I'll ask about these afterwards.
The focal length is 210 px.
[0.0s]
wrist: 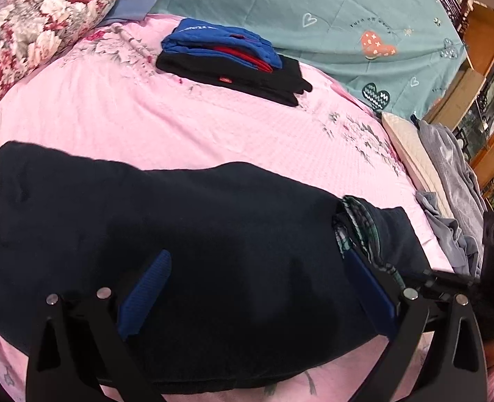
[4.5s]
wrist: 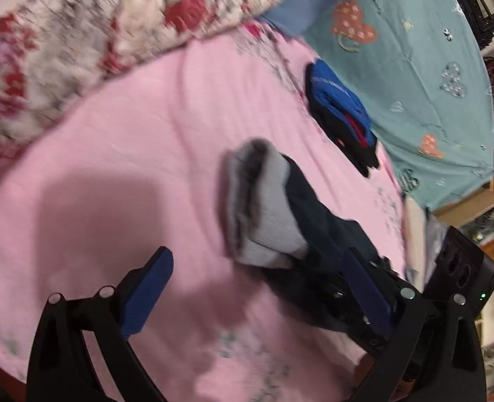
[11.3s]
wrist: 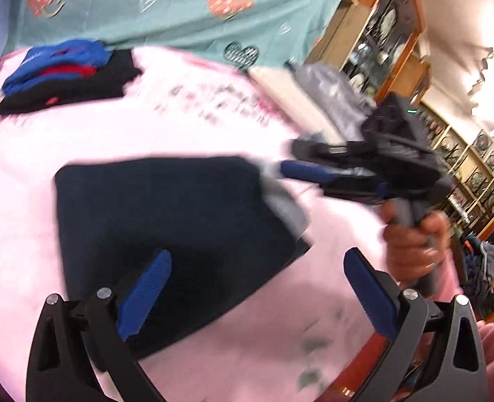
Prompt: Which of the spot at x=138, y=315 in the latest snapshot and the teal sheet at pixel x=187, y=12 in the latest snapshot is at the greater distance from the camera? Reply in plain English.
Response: Probably the teal sheet at pixel x=187, y=12 in the latest snapshot.

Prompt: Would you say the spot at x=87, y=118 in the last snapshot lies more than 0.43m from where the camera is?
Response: no

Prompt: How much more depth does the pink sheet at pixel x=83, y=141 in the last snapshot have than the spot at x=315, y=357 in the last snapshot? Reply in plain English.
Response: I'd say 0.082m.

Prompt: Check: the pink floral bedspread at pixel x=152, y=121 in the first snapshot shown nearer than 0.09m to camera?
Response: no

